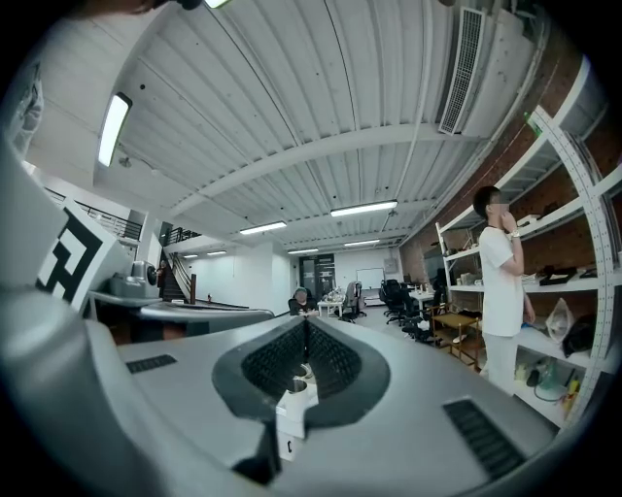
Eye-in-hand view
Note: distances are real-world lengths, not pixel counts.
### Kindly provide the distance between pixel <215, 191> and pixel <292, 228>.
214 cm

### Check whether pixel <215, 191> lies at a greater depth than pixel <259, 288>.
No

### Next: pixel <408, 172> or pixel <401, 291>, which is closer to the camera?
Pixel <408, 172>

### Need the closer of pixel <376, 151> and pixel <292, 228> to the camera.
Pixel <376, 151>

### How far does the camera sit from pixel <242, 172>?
184 cm

